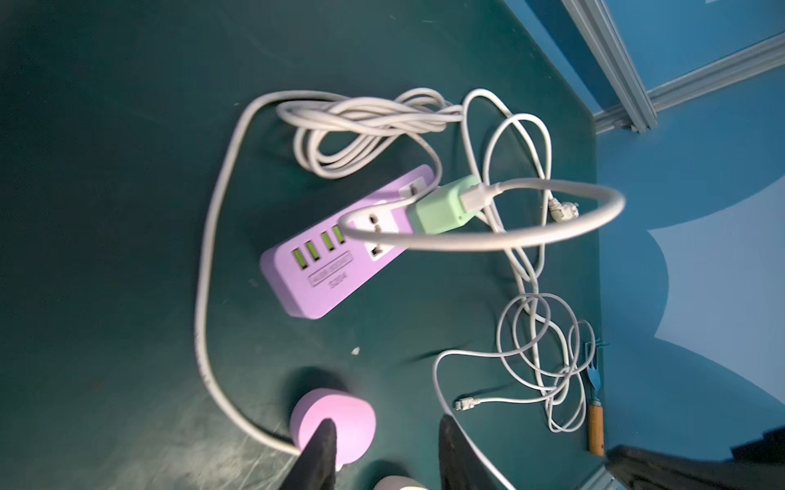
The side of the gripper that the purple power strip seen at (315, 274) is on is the left.
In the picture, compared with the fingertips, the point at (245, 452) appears lower.
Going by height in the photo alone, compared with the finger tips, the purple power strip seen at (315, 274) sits higher.
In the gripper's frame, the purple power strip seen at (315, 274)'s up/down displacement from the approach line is 7 mm up.
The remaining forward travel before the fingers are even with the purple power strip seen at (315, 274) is 88 mm.
